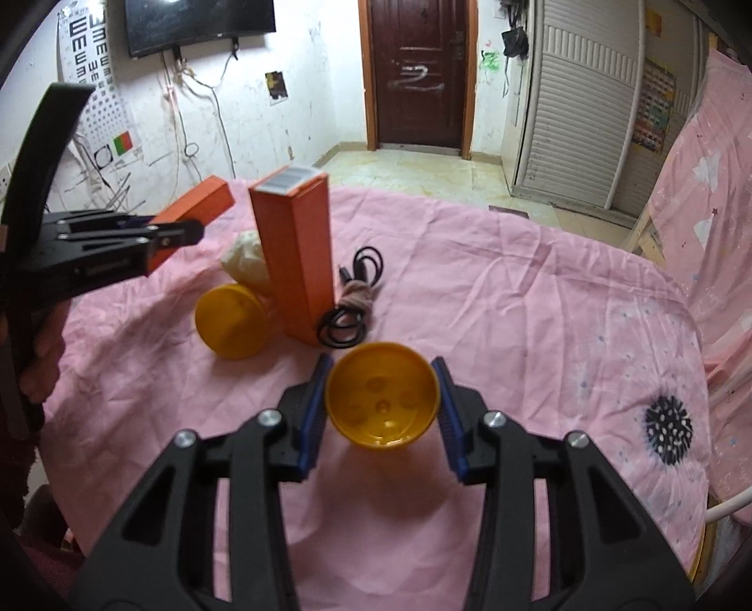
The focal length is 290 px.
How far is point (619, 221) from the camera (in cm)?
156.9
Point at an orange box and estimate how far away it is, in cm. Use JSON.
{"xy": [291, 200], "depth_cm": 9.2}
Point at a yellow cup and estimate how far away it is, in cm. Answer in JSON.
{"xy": [231, 317], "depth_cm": 14.2}
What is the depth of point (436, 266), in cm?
19.5
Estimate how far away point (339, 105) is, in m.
2.13
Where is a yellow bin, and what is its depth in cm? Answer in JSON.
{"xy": [382, 389], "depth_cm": 11.2}
